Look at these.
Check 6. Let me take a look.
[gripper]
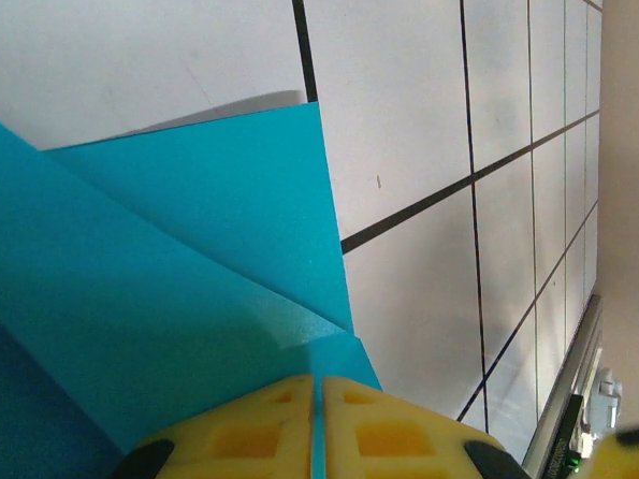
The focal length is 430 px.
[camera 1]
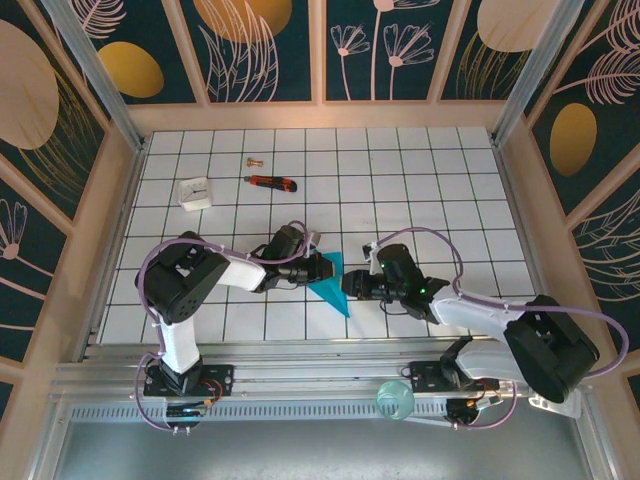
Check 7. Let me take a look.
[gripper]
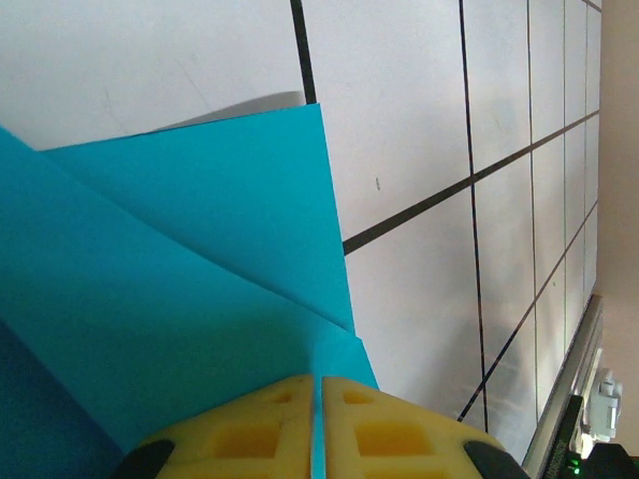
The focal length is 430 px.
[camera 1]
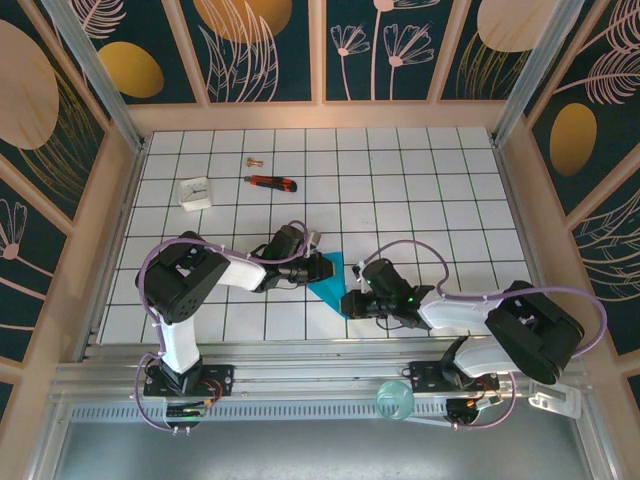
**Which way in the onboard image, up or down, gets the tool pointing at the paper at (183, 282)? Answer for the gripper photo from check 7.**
up

